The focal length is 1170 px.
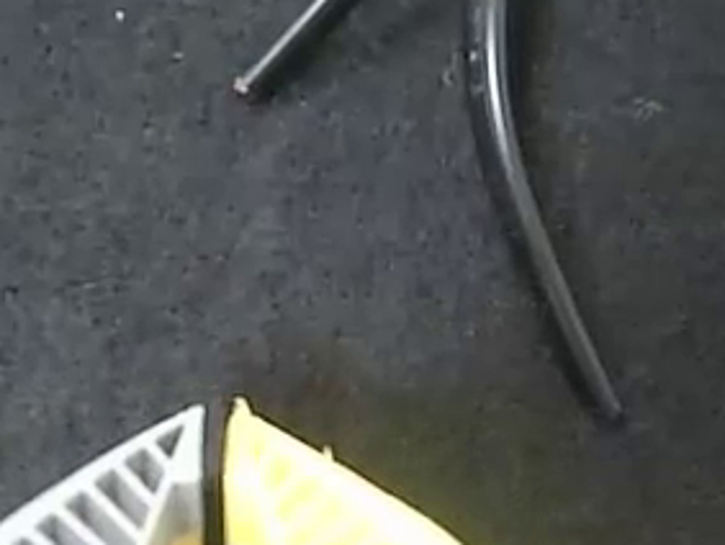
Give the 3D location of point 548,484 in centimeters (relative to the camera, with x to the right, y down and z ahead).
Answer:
(2.1, 2.4, 13.7)

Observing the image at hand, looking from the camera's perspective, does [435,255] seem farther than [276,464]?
Yes

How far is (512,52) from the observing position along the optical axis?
0.462 feet

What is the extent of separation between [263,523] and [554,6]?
72mm

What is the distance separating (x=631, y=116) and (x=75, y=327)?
7.0 cm

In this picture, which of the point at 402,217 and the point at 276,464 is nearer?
the point at 276,464

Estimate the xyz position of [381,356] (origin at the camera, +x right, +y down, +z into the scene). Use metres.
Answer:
(0.002, 0.010, 0.136)

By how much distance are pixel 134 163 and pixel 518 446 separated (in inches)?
2.18

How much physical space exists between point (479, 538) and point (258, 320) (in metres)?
0.04

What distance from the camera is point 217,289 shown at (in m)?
0.14

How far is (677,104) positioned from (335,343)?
0.05m

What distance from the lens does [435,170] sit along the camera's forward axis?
0.454 feet

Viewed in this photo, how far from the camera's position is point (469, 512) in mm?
136

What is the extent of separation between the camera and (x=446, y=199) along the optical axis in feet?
0.45

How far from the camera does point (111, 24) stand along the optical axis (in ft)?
0.45

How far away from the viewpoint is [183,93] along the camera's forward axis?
0.447 feet

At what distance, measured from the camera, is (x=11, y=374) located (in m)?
0.13

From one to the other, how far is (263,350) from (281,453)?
0.02 metres

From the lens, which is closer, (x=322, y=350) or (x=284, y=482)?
(x=284, y=482)

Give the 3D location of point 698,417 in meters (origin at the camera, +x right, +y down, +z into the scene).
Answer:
(0.039, 0.017, 0.140)

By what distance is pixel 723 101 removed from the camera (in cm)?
14.3
